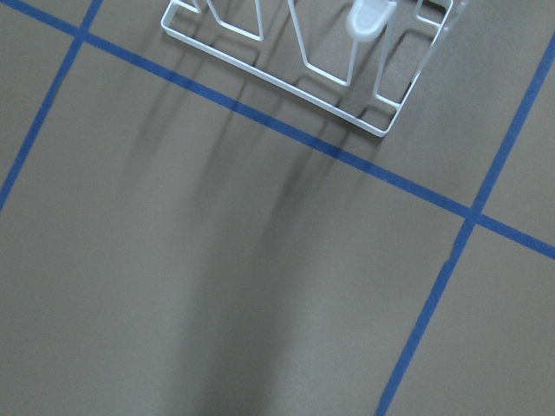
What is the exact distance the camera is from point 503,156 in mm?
351

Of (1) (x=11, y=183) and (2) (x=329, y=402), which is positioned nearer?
(2) (x=329, y=402)

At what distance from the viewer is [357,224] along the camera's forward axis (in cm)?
35.9

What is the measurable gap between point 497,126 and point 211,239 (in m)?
0.27

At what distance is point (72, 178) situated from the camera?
14.99 inches

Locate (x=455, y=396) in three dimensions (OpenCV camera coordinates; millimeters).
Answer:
(153, 165, 347)

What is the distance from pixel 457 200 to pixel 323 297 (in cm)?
14.6

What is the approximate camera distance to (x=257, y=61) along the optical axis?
367mm

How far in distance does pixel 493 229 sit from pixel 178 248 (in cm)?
28.2

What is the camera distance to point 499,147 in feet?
1.15

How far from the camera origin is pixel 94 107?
382 millimetres

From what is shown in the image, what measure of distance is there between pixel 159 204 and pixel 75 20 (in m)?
0.20

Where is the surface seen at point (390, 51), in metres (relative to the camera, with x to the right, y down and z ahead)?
(0.101, -0.140, 0.361)

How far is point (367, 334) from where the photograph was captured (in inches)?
13.97

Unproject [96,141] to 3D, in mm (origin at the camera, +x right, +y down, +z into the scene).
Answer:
(-172, -62, 380)

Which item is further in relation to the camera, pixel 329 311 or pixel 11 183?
pixel 11 183

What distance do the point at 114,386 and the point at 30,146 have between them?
0.24 m

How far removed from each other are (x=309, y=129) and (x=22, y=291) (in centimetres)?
31.1

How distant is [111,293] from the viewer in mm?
374

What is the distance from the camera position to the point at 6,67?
1.280 ft

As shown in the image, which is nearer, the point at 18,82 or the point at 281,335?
the point at 281,335
